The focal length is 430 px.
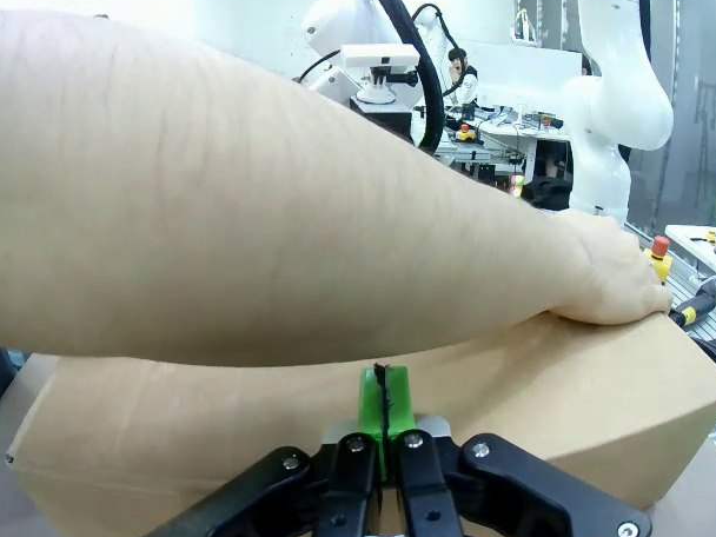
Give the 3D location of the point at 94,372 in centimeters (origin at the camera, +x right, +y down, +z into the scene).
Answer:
(-12.6, 5.0, 17.4)

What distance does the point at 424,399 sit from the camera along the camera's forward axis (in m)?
0.173

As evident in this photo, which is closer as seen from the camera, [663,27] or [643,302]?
[643,302]

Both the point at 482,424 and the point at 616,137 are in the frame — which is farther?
the point at 616,137

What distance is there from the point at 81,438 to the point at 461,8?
5569 mm

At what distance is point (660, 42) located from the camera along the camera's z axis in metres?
2.483

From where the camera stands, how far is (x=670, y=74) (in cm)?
249.4

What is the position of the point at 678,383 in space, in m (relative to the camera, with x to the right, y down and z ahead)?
(0.161, 0.057, 0.165)

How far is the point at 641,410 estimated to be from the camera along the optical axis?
0.506 ft

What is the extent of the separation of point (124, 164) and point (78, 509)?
14.9 cm

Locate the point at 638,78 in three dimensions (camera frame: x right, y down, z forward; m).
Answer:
(0.420, -0.284, 0.493)

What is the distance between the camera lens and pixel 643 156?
3.043 m

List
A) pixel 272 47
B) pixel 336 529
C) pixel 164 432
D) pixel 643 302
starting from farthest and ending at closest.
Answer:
pixel 272 47, pixel 643 302, pixel 164 432, pixel 336 529

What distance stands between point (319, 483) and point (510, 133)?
222.7 cm

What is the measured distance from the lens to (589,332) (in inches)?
8.23

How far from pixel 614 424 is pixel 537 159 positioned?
2.436 m

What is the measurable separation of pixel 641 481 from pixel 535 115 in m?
2.259

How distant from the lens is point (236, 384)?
17.4cm

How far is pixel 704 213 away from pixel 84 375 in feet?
11.963

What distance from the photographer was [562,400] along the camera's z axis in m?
0.166

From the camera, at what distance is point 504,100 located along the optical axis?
2.099 metres

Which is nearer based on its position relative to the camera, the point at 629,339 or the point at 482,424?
the point at 482,424

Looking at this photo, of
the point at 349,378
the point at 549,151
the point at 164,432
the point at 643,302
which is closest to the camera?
the point at 164,432
